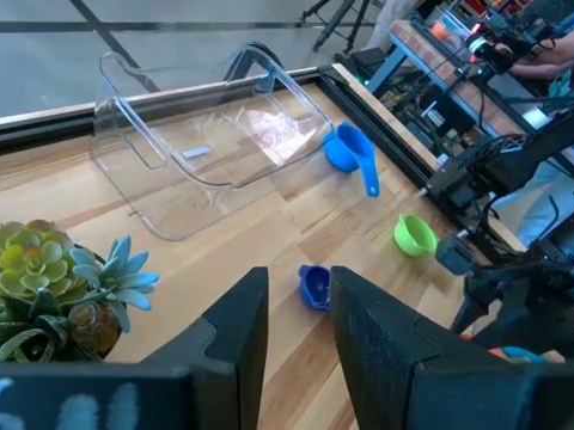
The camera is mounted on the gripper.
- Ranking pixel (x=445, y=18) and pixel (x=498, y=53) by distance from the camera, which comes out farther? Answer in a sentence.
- Pixel (x=445, y=18) is the more distant one.
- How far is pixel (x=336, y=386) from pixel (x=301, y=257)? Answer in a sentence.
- That's roughly 15.4 centimetres.
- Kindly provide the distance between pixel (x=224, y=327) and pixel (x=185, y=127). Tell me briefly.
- Around 48.3 centimetres, point to point.
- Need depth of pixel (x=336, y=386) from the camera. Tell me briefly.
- 39.6 centimetres, roughly.
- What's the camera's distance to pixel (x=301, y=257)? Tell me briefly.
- Estimated at 48.3 centimetres.
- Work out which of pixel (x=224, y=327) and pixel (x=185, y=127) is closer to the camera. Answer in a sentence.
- Pixel (x=224, y=327) is closer to the camera.
